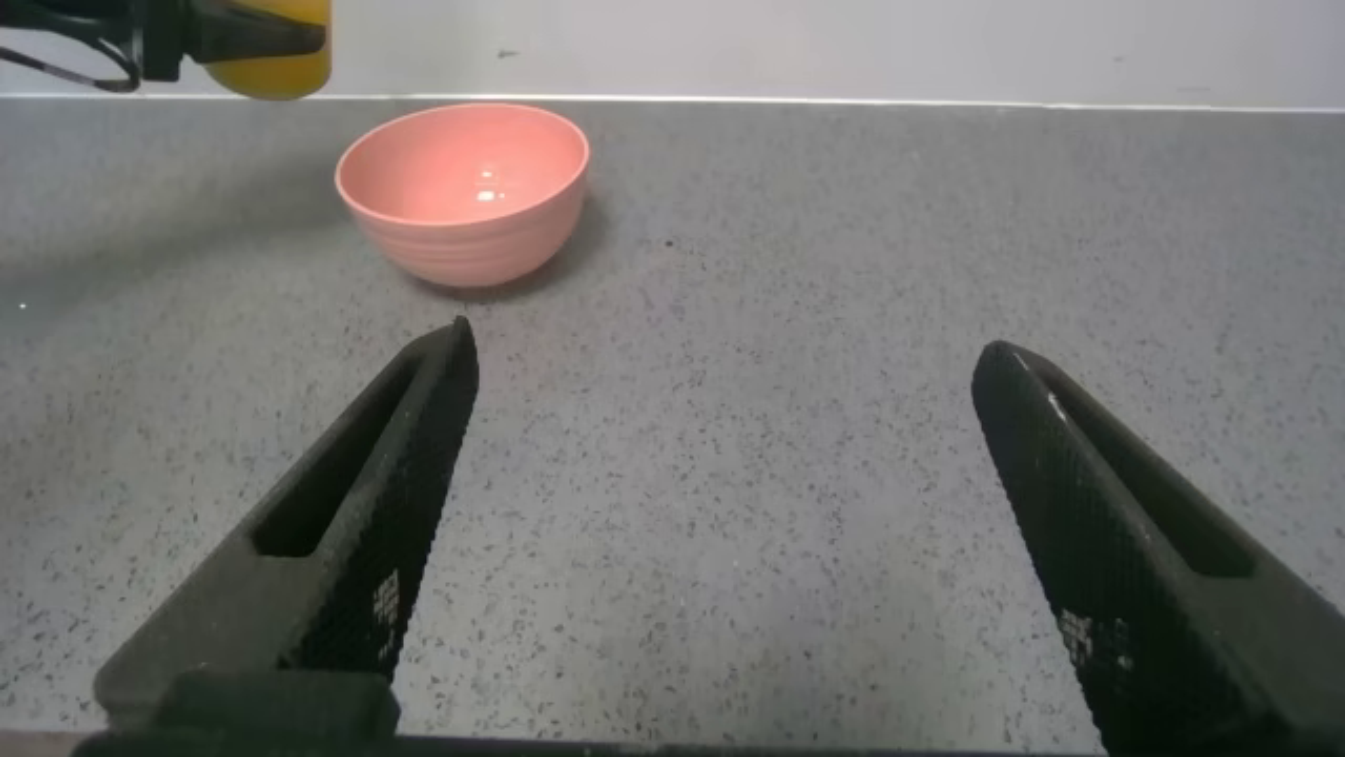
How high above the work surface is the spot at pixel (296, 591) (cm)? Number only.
19.5

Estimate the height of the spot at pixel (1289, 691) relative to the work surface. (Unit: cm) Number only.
19.6

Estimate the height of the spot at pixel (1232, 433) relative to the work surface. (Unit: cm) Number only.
0.0

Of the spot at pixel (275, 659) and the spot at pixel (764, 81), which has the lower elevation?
spot at pixel (764, 81)

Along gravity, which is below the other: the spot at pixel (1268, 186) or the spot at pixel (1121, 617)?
spot at pixel (1268, 186)

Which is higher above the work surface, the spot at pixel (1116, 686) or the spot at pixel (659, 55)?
spot at pixel (1116, 686)

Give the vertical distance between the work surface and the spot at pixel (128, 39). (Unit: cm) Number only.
15.1

